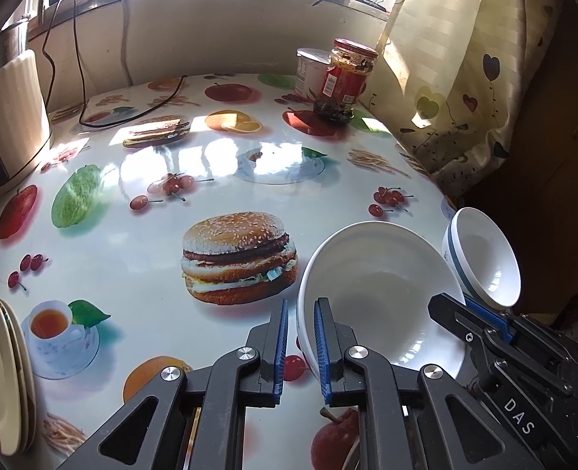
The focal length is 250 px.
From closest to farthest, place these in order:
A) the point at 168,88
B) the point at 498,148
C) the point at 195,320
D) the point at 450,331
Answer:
the point at 450,331 < the point at 195,320 < the point at 168,88 < the point at 498,148

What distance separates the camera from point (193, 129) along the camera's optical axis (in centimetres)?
27.9

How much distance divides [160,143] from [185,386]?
0.909 feet

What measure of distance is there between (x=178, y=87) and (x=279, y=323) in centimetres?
42.8

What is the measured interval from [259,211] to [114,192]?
0.15 metres

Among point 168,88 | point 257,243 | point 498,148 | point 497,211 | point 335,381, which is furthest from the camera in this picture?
point 497,211

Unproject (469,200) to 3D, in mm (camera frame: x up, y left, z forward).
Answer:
(144, -708, 767)

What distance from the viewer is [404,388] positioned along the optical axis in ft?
0.19

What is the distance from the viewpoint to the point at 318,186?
25.8cm

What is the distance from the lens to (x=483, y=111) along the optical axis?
0.41m

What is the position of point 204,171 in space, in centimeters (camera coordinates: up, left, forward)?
(6.6, 8.7, 23.8)

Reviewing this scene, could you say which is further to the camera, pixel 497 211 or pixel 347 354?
pixel 497 211

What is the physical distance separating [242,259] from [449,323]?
155 millimetres

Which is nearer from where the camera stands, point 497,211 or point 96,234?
point 96,234

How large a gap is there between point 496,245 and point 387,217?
137 mm

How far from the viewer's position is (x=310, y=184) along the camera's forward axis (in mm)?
257

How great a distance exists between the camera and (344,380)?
6.5 cm

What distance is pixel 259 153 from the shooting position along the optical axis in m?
0.27

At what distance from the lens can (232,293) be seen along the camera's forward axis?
0.569 ft

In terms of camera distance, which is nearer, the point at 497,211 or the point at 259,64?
the point at 259,64

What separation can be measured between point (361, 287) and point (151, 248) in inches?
6.42

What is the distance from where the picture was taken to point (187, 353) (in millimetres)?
141

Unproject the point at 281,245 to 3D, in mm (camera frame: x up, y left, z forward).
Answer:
(-9, 6, 206)
